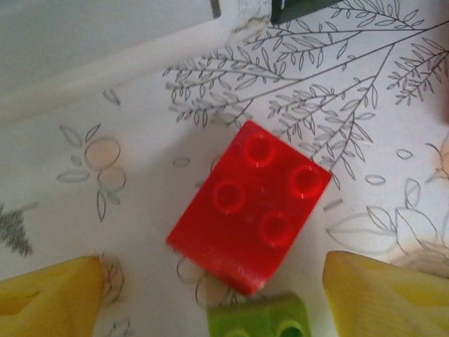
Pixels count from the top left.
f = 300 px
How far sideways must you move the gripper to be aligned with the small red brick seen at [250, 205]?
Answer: Right by 0.011 metres
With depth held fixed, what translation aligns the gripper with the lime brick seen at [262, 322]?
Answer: Right by 0.015 metres, down by 0.012 metres
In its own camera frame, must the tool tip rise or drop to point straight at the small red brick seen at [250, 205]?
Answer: Up
